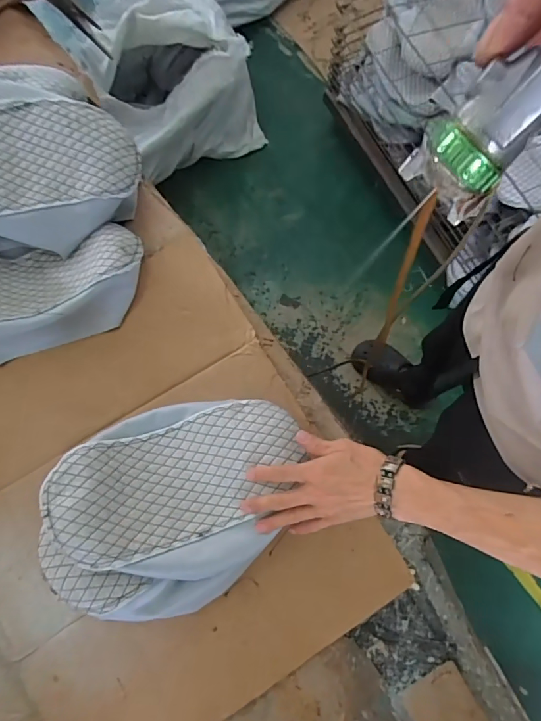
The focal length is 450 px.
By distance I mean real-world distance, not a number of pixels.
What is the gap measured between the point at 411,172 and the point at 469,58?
285mm

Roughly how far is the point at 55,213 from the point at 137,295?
0.540ft

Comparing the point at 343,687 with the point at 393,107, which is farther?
the point at 393,107

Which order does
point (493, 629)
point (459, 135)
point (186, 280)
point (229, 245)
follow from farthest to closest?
point (229, 245) > point (493, 629) > point (186, 280) > point (459, 135)

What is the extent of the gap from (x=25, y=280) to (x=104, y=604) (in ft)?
1.64

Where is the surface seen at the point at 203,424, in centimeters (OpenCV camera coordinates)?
(-8.7, 8.5, 56.7)

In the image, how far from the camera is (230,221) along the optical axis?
1616mm

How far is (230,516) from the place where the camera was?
21.41 inches

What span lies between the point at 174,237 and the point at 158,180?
961 millimetres

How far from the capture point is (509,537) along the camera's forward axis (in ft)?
1.25

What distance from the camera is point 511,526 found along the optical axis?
384 millimetres

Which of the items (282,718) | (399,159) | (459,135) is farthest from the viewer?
(399,159)

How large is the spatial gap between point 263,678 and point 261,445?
1.005 ft

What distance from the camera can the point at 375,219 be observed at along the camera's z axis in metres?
1.59

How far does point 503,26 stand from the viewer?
0.509 ft

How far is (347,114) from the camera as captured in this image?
1539 mm

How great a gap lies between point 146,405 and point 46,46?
85.1 cm

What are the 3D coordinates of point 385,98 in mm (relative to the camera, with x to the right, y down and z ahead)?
(324, -733, 1325)

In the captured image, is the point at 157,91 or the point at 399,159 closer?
the point at 399,159

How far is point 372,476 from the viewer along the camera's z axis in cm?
46.2

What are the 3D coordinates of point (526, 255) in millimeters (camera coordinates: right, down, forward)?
(231, -93, 411)

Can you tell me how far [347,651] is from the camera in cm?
56.2

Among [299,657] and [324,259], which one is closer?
[299,657]
